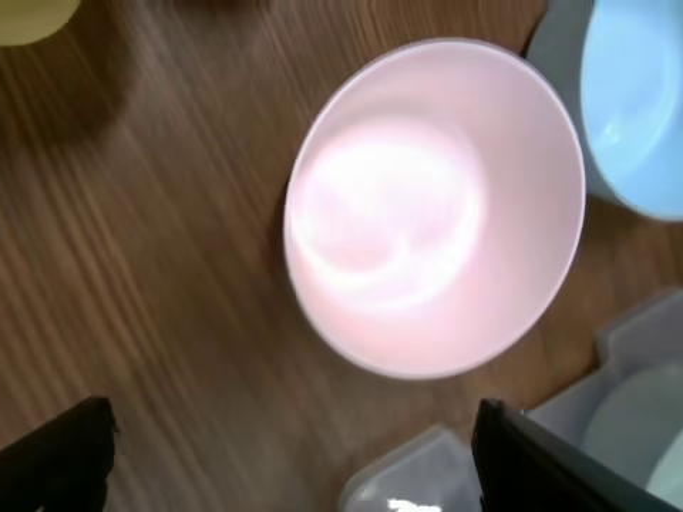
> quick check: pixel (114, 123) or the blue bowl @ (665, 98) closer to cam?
Pixel (114, 123).
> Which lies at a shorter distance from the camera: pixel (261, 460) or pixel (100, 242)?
Pixel (100, 242).
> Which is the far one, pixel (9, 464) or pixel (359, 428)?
Pixel (359, 428).
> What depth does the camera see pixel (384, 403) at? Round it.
23cm.
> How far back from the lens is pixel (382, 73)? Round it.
17cm.
